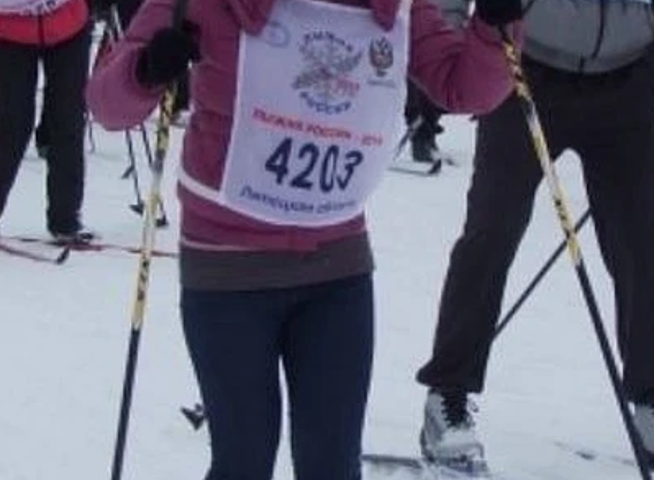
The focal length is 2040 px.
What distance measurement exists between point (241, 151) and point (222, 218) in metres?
0.14

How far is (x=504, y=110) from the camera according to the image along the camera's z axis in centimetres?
568

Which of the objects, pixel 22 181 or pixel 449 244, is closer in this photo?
pixel 449 244

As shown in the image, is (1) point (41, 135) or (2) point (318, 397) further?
(1) point (41, 135)

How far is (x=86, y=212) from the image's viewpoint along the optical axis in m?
11.1

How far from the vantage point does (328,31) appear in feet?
13.2

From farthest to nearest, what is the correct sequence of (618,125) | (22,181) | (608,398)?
(22,181) > (608,398) > (618,125)

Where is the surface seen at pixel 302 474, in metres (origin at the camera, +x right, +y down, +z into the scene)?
(-0.05, 0.48, 4.19)

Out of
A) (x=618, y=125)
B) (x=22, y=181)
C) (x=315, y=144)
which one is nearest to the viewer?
(x=315, y=144)

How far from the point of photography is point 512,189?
5.69 meters

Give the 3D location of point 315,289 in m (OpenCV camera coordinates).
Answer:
(-0.02, 0.10, 4.10)

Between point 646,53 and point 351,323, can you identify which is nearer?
point 351,323

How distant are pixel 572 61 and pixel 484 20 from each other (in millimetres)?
1504

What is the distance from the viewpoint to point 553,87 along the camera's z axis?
5.71 m

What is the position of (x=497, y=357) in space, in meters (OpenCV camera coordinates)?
(0.63, 0.44, 7.58)

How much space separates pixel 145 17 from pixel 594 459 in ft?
8.70

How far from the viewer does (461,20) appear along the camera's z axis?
526cm

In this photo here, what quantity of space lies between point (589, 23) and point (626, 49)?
0.14 m

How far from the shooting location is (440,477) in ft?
19.1

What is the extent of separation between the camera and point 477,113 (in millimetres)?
4418

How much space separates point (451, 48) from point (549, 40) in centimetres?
152

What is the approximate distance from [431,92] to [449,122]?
30.2 feet

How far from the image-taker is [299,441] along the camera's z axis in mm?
4150
